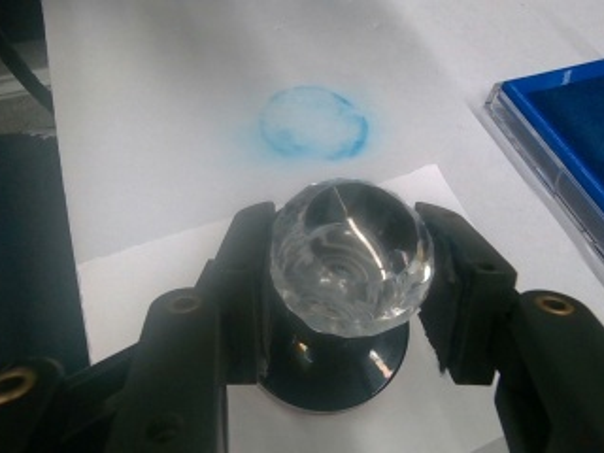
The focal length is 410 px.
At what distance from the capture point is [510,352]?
6.3 centimetres

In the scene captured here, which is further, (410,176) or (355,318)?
(410,176)

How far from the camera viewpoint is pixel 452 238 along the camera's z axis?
0.246ft

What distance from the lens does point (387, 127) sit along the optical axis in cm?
18.7

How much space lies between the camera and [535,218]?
0.546 feet

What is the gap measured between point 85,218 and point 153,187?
1.06 inches

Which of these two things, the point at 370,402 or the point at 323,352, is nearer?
the point at 323,352

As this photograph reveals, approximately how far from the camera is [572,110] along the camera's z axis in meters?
0.179

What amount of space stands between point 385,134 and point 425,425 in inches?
4.67

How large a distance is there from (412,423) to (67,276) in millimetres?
143

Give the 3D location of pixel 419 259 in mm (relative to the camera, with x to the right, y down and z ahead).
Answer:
(21, 6, 71)

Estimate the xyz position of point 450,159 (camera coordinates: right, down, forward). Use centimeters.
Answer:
(6.6, -3.0, 17.9)

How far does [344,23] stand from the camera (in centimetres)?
22.3

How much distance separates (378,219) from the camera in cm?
7.3

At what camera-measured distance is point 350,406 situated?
113 millimetres

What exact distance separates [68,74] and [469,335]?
205 mm

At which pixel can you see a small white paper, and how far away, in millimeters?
[174,263], 148 millimeters

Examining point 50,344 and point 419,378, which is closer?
point 419,378
